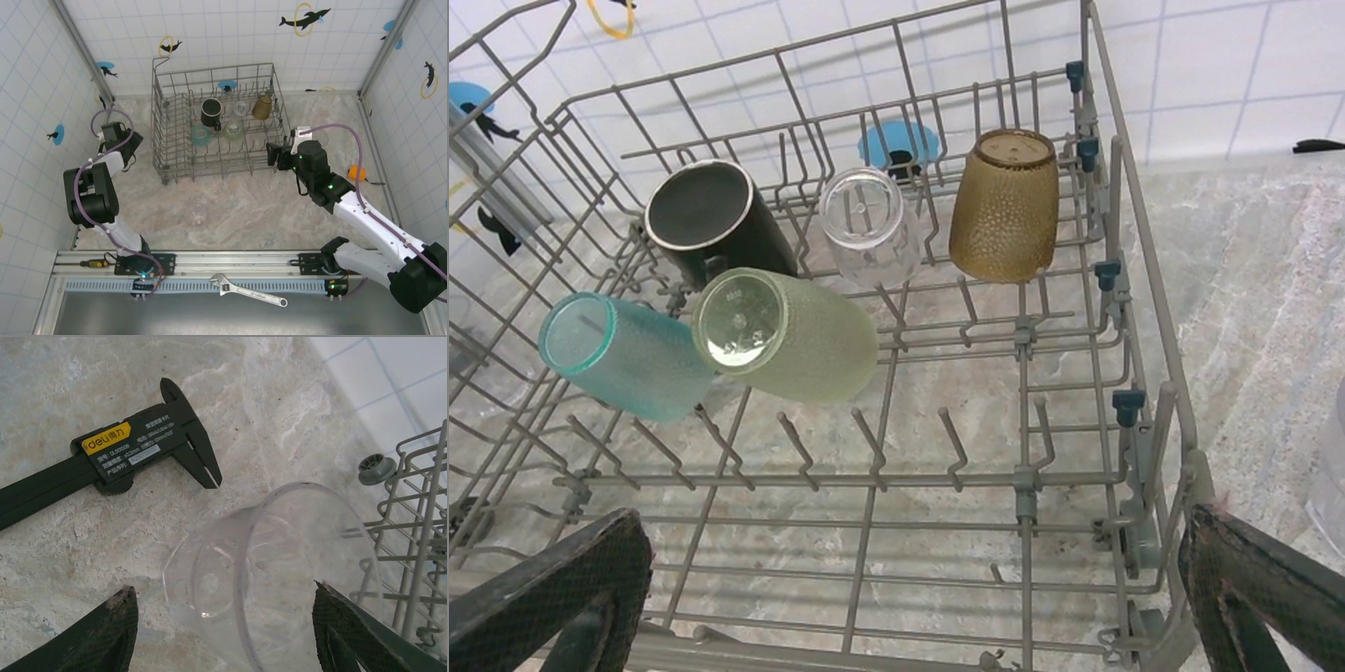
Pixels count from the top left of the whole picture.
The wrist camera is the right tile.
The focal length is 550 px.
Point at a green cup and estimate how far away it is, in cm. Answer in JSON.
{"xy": [792, 336], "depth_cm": 28.8}
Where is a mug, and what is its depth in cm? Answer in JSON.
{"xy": [714, 211], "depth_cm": 37.5}
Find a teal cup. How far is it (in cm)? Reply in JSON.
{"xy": [626, 357], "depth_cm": 34.2}
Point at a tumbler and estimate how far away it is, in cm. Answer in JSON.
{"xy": [1007, 204], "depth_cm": 33.0}
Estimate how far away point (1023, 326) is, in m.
0.361
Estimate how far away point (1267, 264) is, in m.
0.395
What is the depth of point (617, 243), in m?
0.665
